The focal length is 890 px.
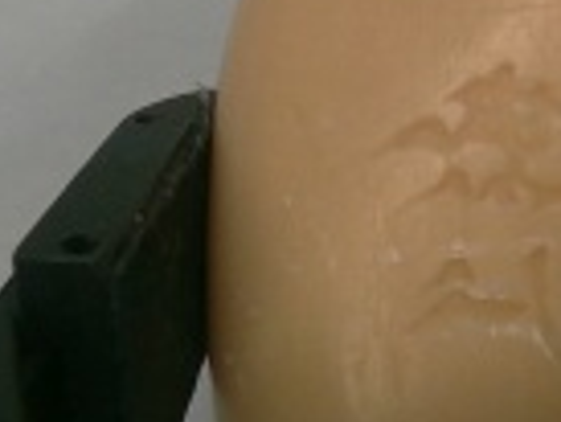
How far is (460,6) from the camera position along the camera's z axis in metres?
0.080

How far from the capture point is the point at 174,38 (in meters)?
0.158

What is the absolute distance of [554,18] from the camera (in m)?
0.078

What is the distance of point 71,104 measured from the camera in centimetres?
15.7

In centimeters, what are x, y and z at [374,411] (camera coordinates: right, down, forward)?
(0.8, 1.6, 7.3)

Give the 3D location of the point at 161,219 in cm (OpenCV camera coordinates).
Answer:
(-1.0, 0.0, 7.8)

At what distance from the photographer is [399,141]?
0.078 meters

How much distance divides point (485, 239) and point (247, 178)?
0.023 m

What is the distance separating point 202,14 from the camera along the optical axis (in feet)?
0.522

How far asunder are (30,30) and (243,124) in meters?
0.089

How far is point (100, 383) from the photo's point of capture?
72mm

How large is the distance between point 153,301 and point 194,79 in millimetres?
84

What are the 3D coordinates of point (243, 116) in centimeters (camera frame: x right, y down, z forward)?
(-0.3, -0.9, 8.6)

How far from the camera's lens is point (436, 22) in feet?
0.262

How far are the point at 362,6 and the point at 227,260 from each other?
0.089 feet

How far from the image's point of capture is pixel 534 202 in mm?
75

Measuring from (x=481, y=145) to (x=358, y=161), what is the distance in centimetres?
1.1
